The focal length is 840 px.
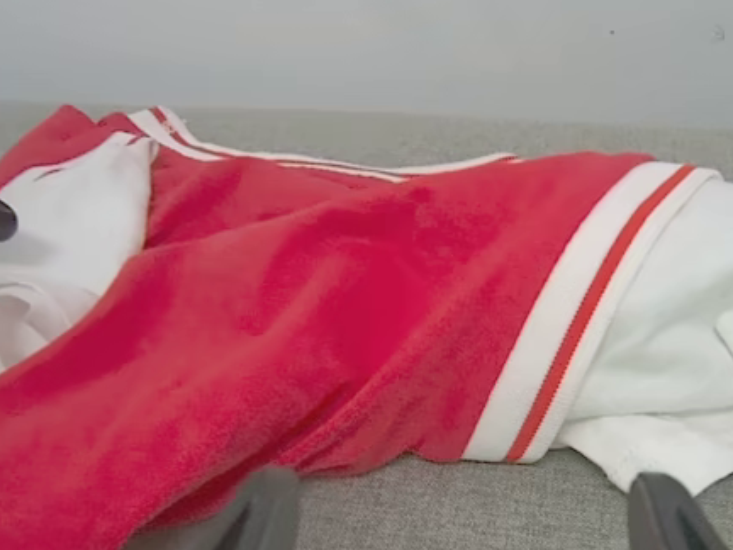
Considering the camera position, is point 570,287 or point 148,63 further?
point 148,63

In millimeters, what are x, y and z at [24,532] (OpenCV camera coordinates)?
(-72, 54, 180)

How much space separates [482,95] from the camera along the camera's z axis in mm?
576

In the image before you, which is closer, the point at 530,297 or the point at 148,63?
the point at 530,297

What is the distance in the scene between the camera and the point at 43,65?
2.106 feet

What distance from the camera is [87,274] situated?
0.806 feet

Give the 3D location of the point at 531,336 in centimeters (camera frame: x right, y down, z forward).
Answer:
(4.0, 1.5, 20.1)

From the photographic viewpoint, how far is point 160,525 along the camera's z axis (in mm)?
217

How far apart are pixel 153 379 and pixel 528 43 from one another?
0.415m

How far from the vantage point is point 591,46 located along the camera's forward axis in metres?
0.540

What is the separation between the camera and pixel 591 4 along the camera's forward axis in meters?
0.524

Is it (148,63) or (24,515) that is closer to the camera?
(24,515)

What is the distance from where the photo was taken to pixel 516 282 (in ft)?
0.673

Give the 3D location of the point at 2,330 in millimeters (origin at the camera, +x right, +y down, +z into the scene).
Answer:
(-98, 15, 235)

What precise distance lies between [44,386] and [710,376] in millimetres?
162

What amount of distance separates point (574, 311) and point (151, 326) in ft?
0.345

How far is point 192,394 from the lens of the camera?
200 mm

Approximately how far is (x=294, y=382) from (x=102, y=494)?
1.97 inches

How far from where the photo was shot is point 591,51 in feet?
1.776

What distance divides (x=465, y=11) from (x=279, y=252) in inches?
14.61

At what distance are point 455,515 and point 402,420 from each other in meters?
0.027
